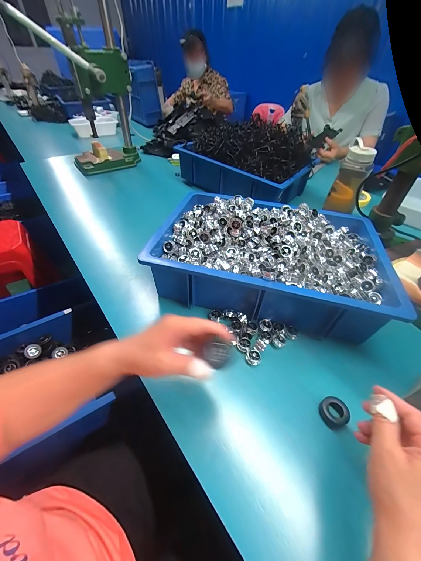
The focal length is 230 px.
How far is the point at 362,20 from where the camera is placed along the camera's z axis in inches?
44.25

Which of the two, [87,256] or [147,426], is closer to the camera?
[147,426]

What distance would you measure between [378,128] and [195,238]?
1472 mm

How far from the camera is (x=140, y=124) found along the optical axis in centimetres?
199.3

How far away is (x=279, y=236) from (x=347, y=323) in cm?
20.1

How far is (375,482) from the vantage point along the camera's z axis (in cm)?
21.8

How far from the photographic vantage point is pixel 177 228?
51.2 cm

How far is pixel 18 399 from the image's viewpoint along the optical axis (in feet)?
0.888

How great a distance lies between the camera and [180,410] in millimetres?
363

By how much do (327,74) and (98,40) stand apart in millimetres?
1230

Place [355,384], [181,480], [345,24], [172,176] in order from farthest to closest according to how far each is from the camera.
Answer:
[345,24], [172,176], [181,480], [355,384]

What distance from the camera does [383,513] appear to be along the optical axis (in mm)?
205

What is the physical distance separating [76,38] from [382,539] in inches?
90.49

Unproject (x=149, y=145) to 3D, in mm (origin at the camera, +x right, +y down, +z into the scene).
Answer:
(-334, -744, 1276)

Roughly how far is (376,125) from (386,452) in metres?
1.678

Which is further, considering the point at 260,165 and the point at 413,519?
the point at 260,165

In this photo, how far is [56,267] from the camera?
58.74 inches

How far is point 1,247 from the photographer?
3.776 feet

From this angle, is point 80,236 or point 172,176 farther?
point 80,236

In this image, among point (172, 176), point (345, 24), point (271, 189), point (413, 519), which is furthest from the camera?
point (345, 24)

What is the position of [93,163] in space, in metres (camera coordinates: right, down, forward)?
(-0.538, -0.540, 1.069)

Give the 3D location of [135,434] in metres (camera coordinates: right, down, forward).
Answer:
(-0.158, 0.327, 0.492)

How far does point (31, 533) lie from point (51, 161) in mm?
1579
